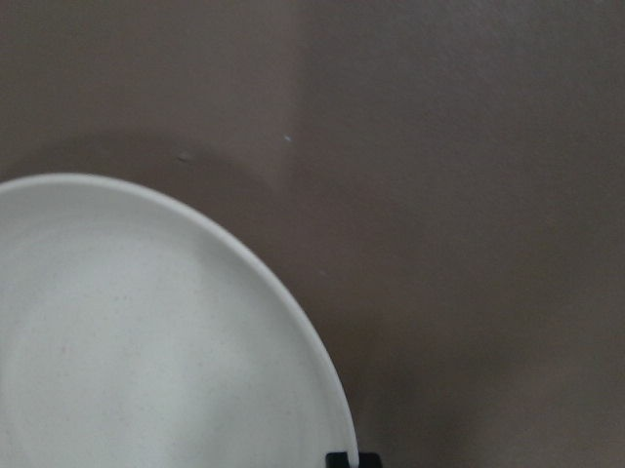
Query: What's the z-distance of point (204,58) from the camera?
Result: approximately 0.18 m
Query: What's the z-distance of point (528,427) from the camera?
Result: approximately 0.18 m
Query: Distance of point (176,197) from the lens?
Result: approximately 0.19 m
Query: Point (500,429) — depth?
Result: approximately 0.18 m
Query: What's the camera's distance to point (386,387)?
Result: approximately 0.18 m
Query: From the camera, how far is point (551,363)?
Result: approximately 0.17 m
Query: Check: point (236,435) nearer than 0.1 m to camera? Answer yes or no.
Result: no
